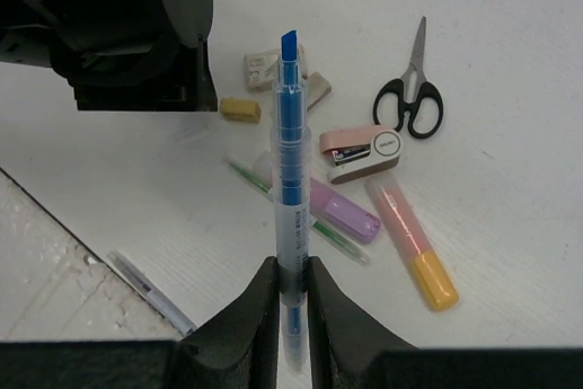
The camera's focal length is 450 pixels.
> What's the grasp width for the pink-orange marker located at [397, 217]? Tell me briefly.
0.9 inches, roughly.
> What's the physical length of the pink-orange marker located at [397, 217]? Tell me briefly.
It measures roughly 4.6 inches.
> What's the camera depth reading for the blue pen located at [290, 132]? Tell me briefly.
The blue pen located at [290, 132] sits about 4.2 inches away.
